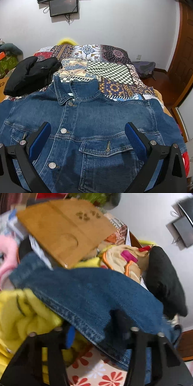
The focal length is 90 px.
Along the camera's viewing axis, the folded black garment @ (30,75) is 27 cm out.
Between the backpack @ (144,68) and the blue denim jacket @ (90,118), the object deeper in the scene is the backpack.
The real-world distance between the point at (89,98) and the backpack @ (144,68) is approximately 131 cm.
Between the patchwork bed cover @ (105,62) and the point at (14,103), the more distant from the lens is the patchwork bed cover @ (105,62).
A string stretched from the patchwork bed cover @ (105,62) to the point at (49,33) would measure 112 cm.
